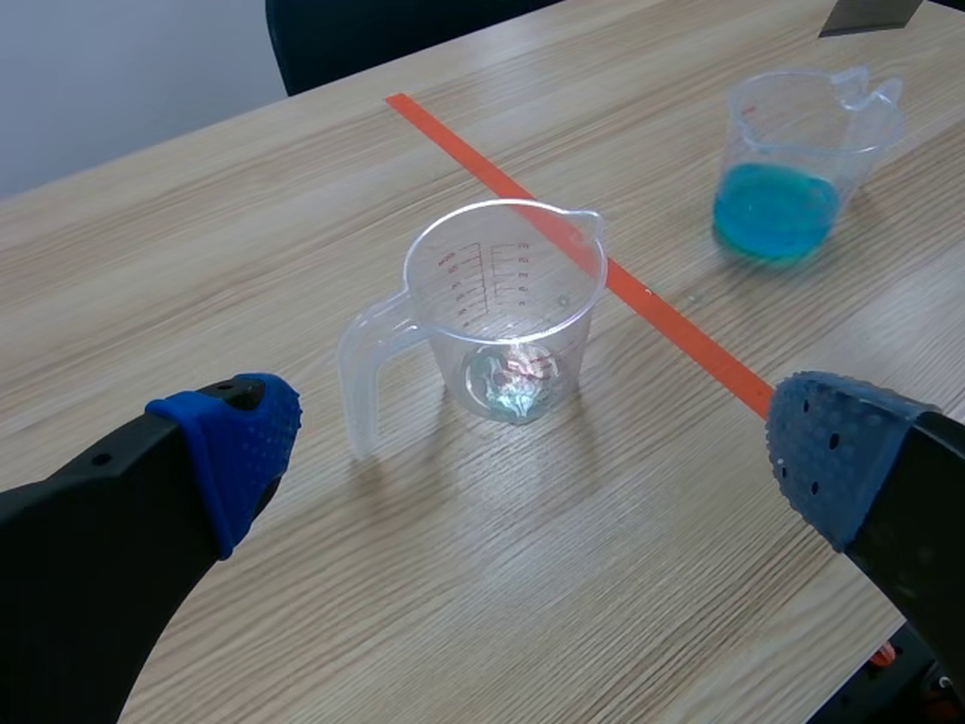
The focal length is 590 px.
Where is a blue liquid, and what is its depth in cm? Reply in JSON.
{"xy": [775, 211], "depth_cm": 36.0}
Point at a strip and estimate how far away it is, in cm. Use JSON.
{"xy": [726, 368], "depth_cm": 33.9}
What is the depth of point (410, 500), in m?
0.30
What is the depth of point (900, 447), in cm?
7.6
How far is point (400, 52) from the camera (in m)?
0.64
